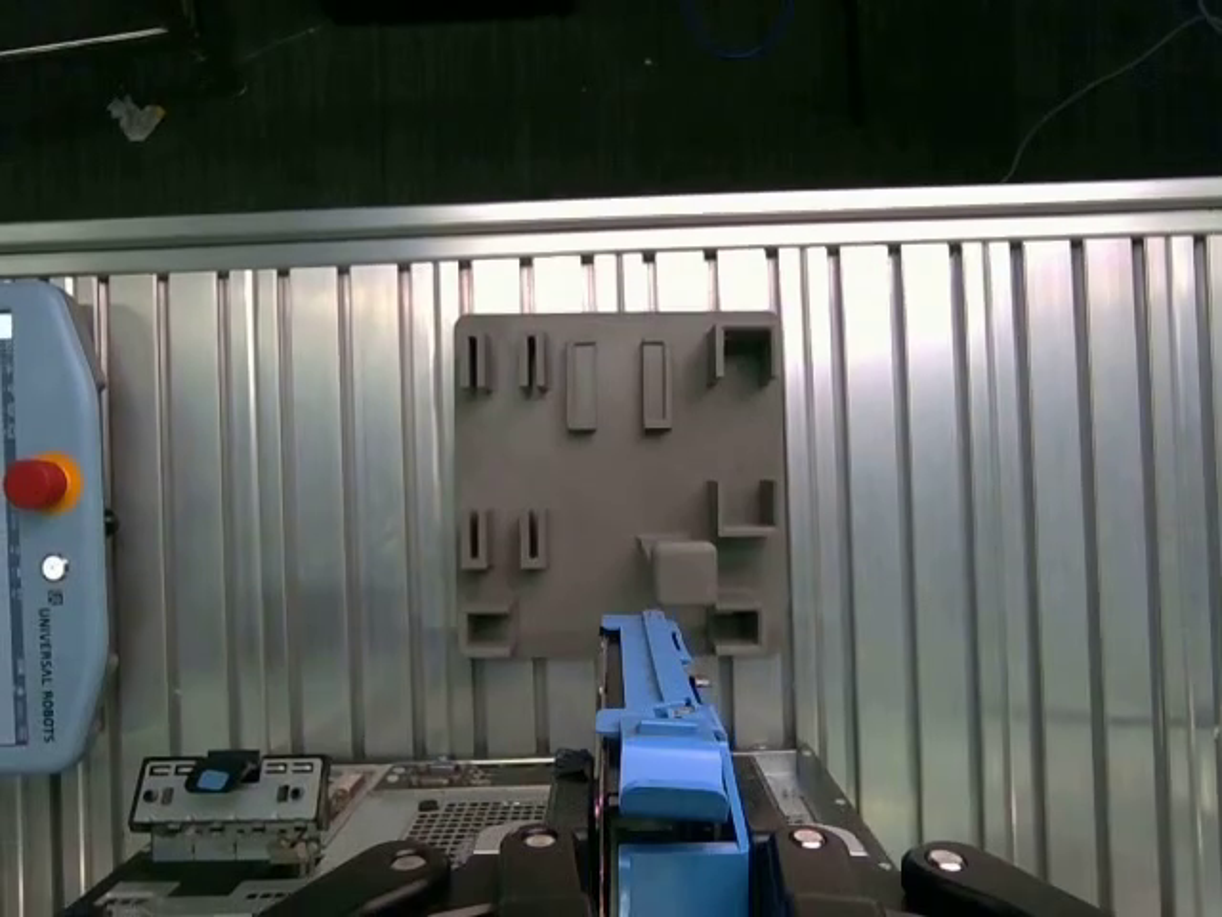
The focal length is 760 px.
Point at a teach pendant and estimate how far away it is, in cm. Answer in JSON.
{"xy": [39, 554], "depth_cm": 44.3}
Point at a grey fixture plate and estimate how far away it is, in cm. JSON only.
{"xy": [621, 480], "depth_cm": 47.6}
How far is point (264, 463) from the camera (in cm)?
48.7
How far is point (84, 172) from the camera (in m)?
1.31
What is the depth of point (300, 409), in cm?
48.7
